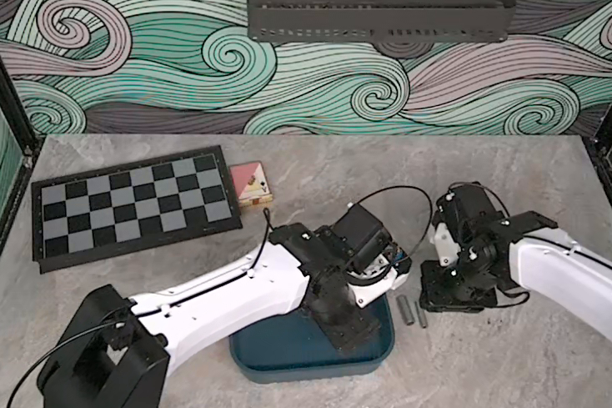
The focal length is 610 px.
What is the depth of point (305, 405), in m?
0.891
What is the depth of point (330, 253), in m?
0.649
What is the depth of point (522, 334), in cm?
96.2
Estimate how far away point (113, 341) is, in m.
0.533
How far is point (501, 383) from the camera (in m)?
0.910
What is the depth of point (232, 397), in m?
0.897
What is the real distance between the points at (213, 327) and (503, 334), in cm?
59.9
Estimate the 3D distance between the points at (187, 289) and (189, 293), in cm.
0.6
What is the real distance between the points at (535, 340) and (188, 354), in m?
0.650
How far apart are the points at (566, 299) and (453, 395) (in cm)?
36.3
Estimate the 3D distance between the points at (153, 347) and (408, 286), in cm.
45.8
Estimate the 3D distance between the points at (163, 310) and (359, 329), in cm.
32.9
